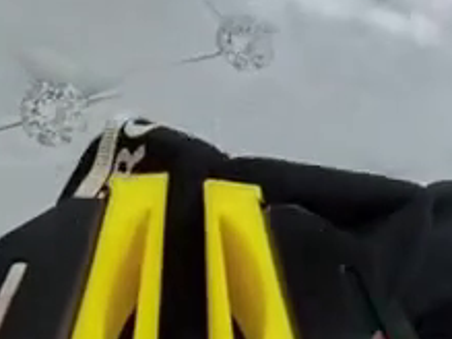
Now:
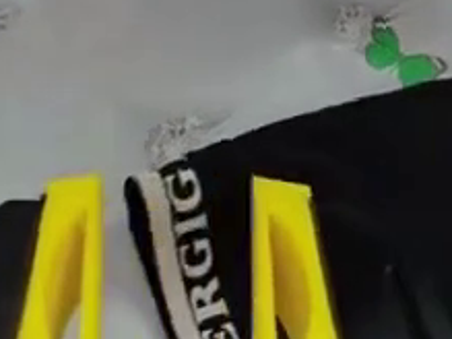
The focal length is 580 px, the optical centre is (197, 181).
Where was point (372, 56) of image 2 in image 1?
out of view
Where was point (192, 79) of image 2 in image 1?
out of view
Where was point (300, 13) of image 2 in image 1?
out of view
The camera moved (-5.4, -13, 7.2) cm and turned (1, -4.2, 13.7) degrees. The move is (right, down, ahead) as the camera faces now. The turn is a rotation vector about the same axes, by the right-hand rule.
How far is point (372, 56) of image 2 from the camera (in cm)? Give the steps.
Same point in image 1: out of view, so can't triangulate
Depth ≈ 27.4 cm
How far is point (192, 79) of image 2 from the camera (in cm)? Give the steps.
Same point in image 1: out of view, so can't triangulate
Depth ≈ 25.3 cm
